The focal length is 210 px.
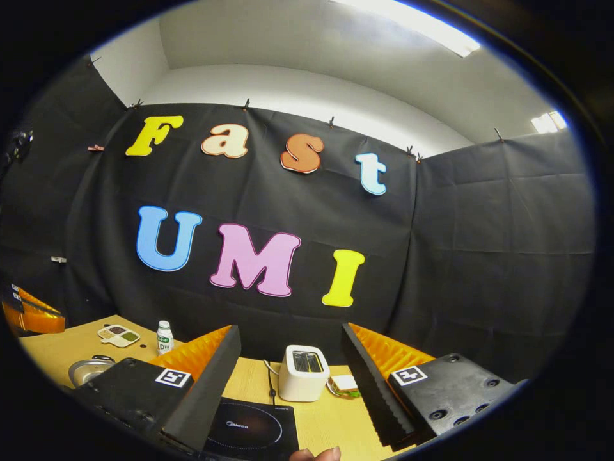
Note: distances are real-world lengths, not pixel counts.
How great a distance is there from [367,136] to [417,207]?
615 mm

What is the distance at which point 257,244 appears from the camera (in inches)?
36.97

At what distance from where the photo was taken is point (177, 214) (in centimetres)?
83.3

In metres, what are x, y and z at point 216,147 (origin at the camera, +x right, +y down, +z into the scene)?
(-0.473, -0.508, 0.946)

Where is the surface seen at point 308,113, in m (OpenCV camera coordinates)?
(0.030, -0.956, 1.273)

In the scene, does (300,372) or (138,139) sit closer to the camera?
(300,372)

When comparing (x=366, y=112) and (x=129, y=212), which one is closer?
(x=129, y=212)

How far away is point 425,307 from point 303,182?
96.8cm

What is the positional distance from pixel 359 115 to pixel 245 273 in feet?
5.157

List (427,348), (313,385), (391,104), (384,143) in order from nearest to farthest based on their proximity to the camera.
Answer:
(313,385), (427,348), (384,143), (391,104)

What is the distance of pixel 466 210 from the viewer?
836 mm

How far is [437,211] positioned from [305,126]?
3.193ft

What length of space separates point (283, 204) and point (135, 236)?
0.776 m

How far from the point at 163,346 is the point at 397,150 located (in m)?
1.752

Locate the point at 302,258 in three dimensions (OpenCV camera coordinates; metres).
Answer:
(-0.019, 0.149, 0.969)

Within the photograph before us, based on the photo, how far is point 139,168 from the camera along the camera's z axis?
785 millimetres

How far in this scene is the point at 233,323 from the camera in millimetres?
841

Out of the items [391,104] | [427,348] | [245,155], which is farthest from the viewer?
[391,104]

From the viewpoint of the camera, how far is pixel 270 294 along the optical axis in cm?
90.5

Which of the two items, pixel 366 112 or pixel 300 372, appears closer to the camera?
pixel 300 372

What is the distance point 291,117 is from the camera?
113.0cm

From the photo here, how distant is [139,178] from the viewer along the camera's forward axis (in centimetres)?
78.4

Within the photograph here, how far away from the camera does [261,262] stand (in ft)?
3.027
